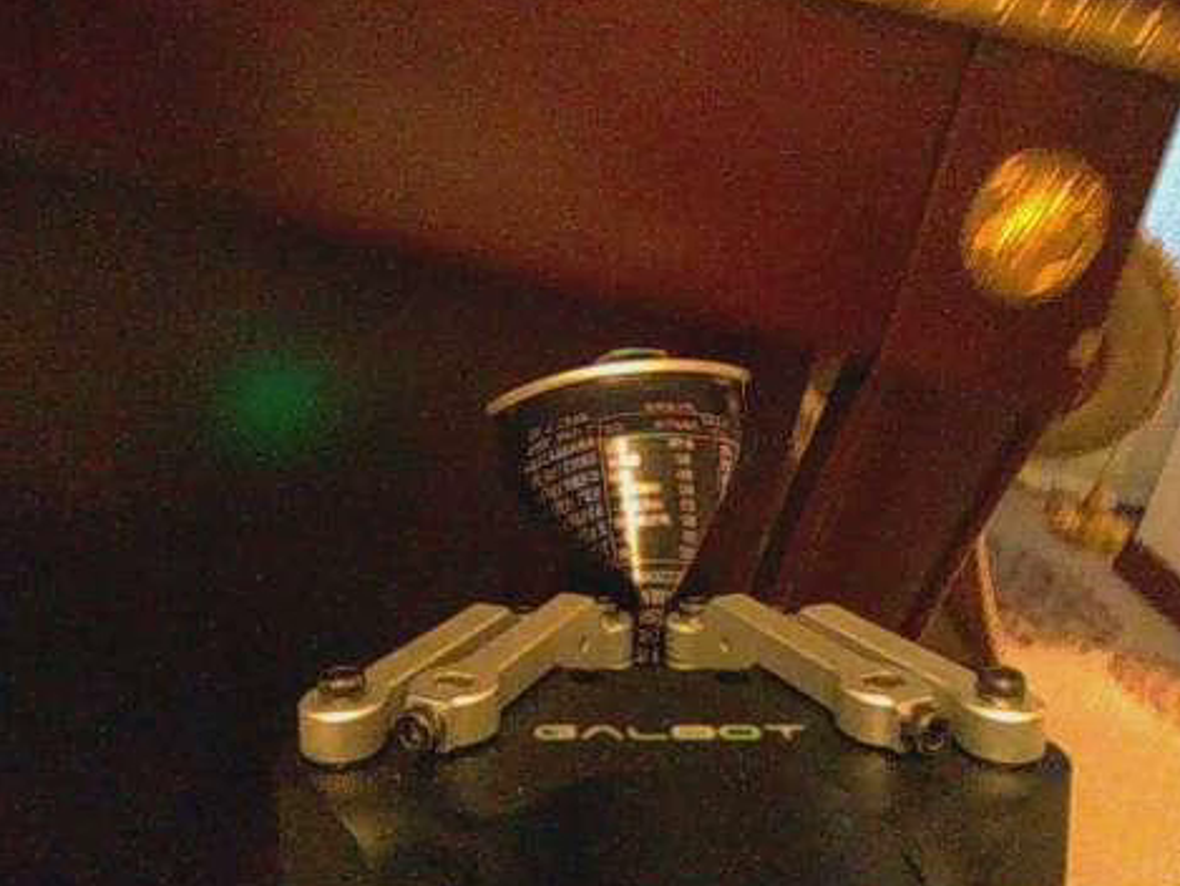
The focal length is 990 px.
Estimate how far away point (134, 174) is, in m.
0.345
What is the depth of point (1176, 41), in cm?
29.6
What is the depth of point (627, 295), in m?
0.341
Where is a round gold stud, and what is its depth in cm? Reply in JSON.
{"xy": [1032, 222], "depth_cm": 31.8}
